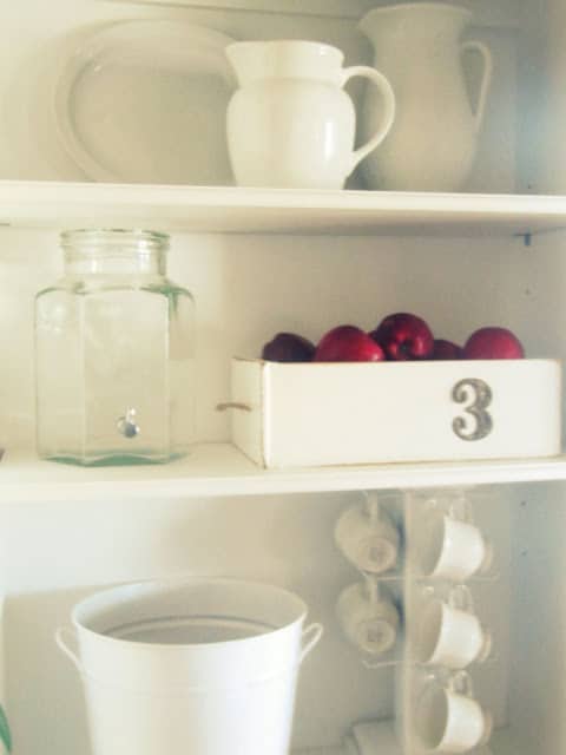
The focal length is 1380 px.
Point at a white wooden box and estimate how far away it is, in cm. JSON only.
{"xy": [394, 411], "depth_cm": 159.3}
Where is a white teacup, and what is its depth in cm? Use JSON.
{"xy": [452, 717], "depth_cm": 171.0}
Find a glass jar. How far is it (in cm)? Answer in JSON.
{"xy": [113, 353], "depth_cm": 167.4}
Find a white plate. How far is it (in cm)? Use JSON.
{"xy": [149, 104], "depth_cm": 172.7}
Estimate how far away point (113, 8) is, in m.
1.725
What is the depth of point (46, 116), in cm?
170.5
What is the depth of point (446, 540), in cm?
169.2
